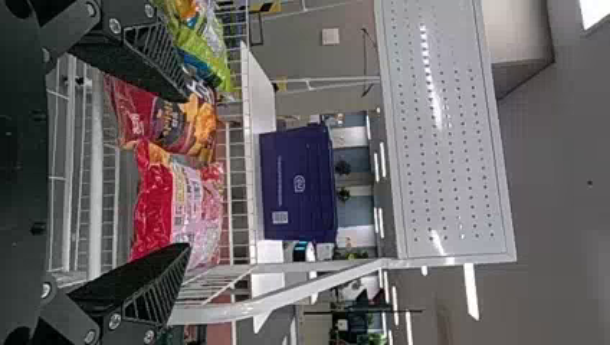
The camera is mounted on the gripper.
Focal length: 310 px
does pixel (x=228, y=315) sit closer to the lens than pixel (x=583, y=22) does
(yes/no) yes
quick check: pixel (x=518, y=229) or pixel (x=466, y=86) closer to cam? Going with pixel (x=466, y=86).
what is distance of pixel (x=169, y=118) to the camera It's roughly 39.3 cm from the lens.
